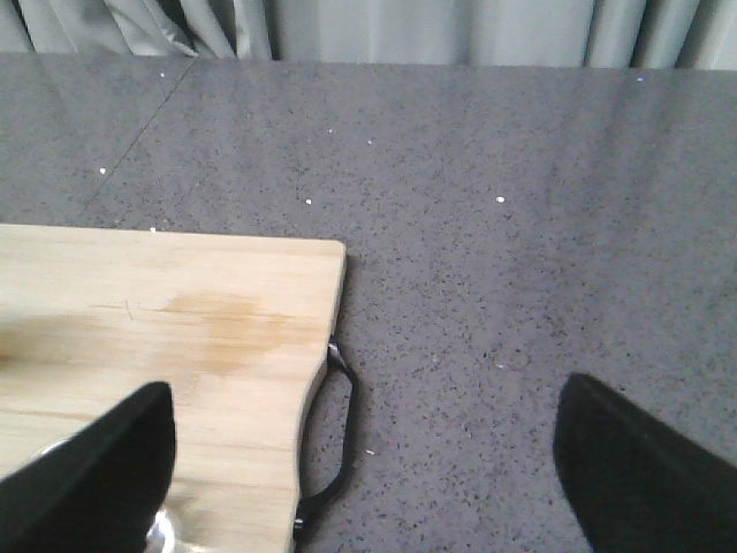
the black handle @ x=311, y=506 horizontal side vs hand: Left.
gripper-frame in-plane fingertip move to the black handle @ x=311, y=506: Left: 2.8 cm / down: 12.8 cm.
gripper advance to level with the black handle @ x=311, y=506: 11.0 cm.
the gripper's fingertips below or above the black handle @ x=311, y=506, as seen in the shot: Above.
